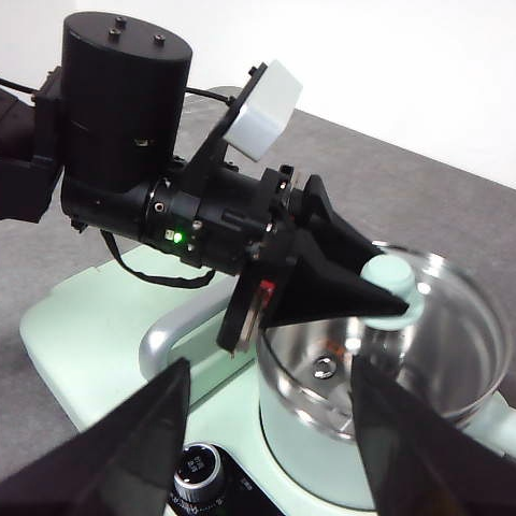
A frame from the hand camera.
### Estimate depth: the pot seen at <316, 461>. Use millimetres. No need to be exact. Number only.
301

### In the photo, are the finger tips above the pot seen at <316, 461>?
yes

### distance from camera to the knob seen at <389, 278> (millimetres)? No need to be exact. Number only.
283

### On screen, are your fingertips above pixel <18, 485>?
yes

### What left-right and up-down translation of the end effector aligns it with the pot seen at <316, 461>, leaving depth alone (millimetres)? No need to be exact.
right 29, then down 155

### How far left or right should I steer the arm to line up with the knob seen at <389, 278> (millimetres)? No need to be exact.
right 70

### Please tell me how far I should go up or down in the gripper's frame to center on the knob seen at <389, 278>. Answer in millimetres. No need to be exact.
down 43

